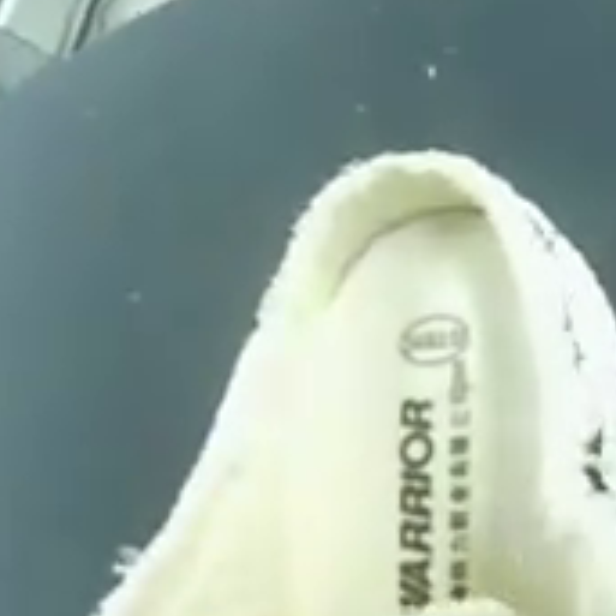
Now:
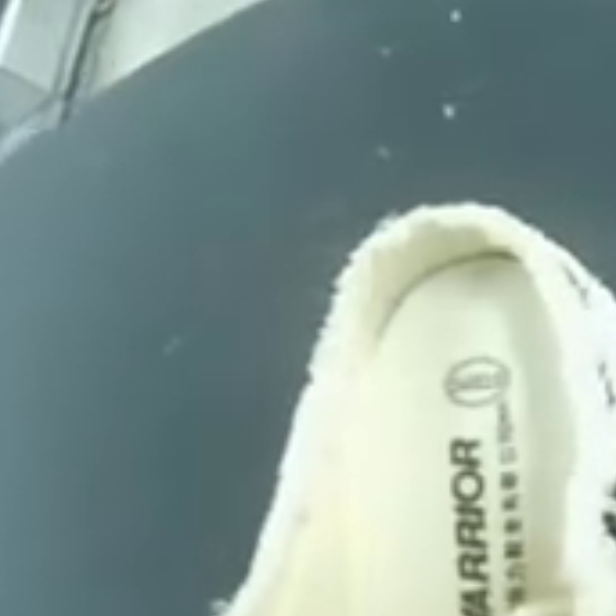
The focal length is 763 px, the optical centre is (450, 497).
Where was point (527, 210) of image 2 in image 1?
[501, 167]
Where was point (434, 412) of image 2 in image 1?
[385, 370]
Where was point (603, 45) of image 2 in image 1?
[597, 15]
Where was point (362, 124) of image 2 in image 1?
[344, 84]
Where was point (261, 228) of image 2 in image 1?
[234, 185]
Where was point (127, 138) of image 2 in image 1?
[112, 92]
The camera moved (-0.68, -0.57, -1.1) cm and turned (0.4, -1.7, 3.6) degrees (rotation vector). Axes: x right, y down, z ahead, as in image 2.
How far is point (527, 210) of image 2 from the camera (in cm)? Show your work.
In image 1: (501, 167)
Lens distortion: too large to triangulate
Depth ≈ 21.3 cm
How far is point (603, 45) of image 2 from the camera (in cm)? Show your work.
In image 1: (597, 15)
Lens distortion: too large to triangulate
Depth ≈ 20.7 cm
